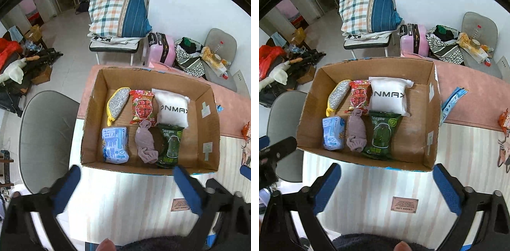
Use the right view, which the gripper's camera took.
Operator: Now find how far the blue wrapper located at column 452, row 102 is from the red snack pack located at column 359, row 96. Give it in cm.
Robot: Looks like 28 cm.
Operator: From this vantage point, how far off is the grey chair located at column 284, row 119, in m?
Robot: I'd say 0.33 m.
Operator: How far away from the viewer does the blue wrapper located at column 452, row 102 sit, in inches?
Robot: I'd say 12 in.
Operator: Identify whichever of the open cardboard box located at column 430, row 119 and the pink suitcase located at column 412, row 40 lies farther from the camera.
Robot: The pink suitcase is deeper.
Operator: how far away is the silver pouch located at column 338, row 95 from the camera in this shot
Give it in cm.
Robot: 34 cm, roughly.
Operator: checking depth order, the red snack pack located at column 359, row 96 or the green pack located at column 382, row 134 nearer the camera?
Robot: The green pack is the nearer one.
